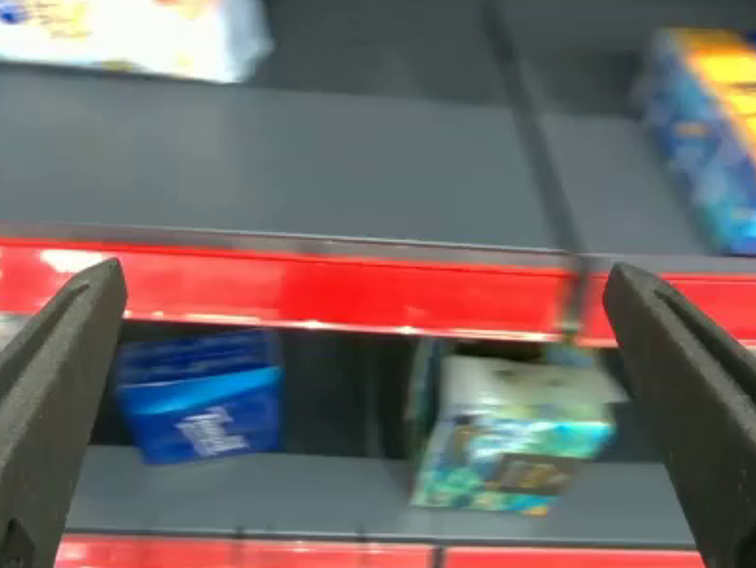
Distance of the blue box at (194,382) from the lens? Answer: 57.2 cm
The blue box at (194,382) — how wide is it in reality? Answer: 14.6 cm
